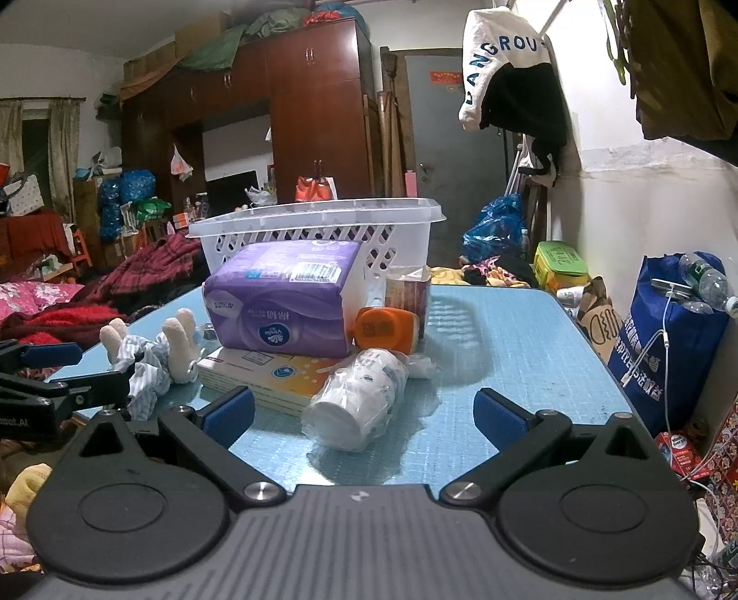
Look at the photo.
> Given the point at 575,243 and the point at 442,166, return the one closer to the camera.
point at 575,243
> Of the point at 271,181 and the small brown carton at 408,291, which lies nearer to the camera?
small brown carton at 408,291
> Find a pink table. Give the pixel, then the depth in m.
No pink table in view.
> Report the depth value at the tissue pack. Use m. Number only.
0.25
